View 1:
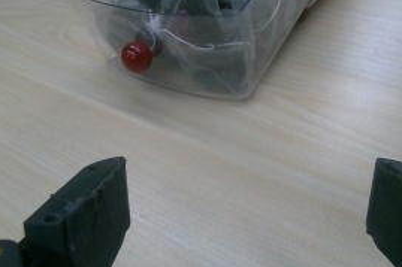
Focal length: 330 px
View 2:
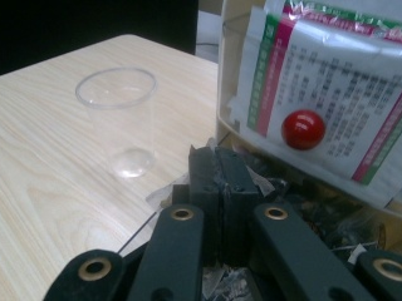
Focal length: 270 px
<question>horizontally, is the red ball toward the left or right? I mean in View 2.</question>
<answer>right</answer>
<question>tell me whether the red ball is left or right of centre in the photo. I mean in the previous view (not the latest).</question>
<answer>left</answer>
